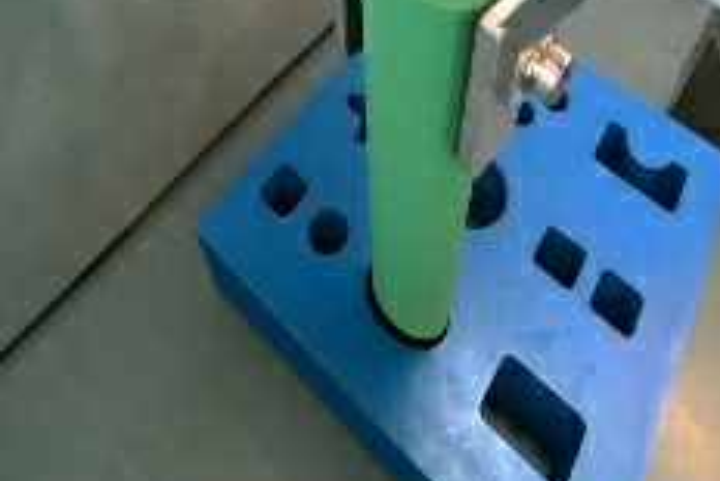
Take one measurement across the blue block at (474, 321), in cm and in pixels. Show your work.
True size ≈ 24.1 cm
Edges: (360, 442), (669, 119)
Size in pixels = √((669 − 360)² + (442 − 119)²) = 447 px
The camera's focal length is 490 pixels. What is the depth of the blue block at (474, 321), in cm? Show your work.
Distance = focal length × true size / size in pixels = 490 × 24.1 / 447 = 26.4 cm
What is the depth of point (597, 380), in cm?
23.0
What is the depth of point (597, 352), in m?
0.24
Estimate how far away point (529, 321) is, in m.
0.24
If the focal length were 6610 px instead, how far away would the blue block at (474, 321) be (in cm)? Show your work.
Distance = focal length × true size / size in pixels = 6610 × 24.1 / 447 = 356.4 cm
